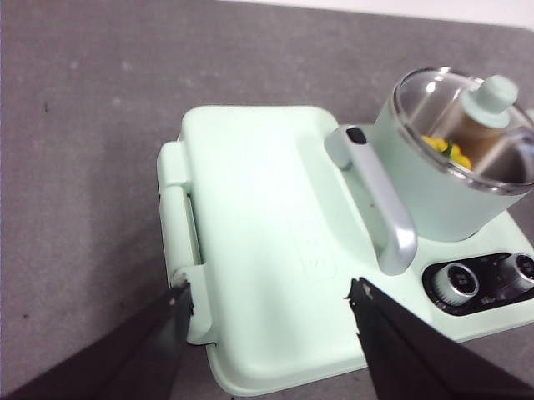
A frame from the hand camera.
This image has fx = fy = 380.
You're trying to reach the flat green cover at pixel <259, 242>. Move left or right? The lateral correction needed for the flat green cover at pixel <259, 242> is to the left.
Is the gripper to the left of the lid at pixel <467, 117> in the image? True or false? True
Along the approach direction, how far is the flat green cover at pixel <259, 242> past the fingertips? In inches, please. The approach depth from the fingertips to the flat green cover at pixel <259, 242> is about 6.2 in.
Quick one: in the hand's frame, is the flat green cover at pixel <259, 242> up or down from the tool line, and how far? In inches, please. The up/down move of the end effector in its own frame that lines it up with the flat green cover at pixel <259, 242> is 2.4 in down.
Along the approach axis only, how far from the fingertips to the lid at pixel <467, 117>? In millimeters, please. The forward offset of the lid at pixel <467, 117> from the gripper's fingertips along the gripper's pointing direction is 243 mm.
